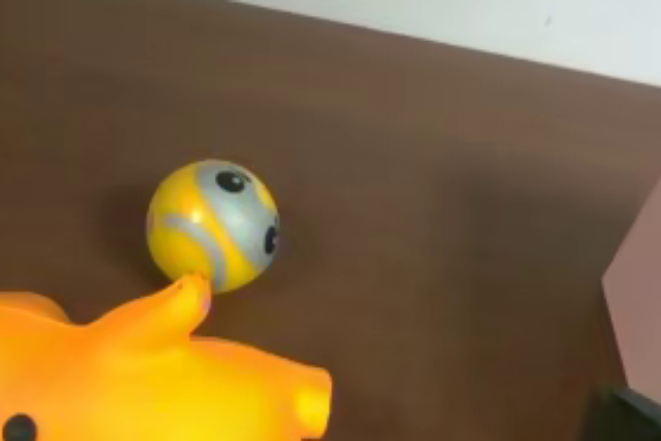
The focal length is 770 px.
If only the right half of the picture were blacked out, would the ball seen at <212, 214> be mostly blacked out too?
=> no
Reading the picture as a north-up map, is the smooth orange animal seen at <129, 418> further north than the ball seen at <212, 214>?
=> no
